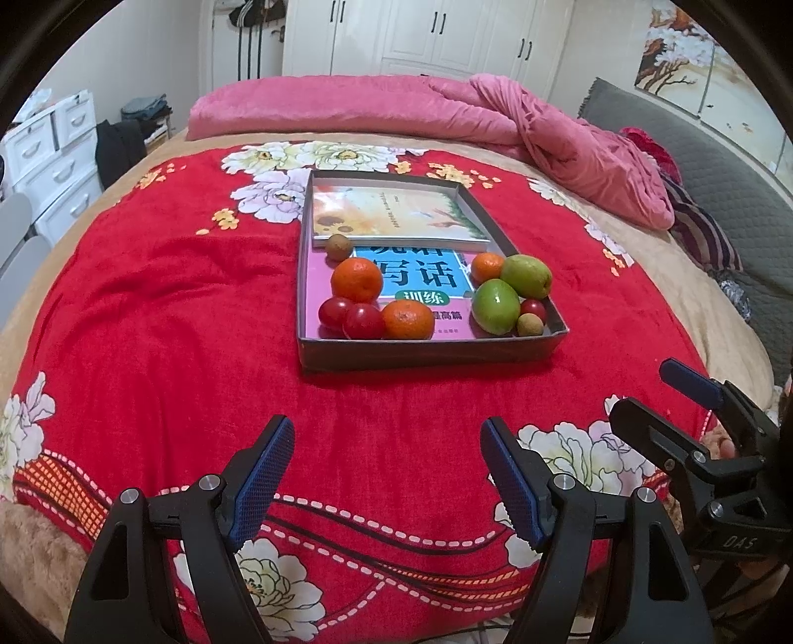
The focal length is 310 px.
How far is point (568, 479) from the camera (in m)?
0.072
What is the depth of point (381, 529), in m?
0.156
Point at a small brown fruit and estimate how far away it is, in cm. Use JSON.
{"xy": [338, 246], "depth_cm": 27.0}
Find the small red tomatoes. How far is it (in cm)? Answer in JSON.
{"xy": [352, 316], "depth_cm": 19.6}
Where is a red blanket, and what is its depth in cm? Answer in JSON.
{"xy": [163, 307], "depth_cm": 22.8}
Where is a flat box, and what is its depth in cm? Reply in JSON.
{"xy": [426, 353], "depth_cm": 21.5}
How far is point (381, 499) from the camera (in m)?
0.167
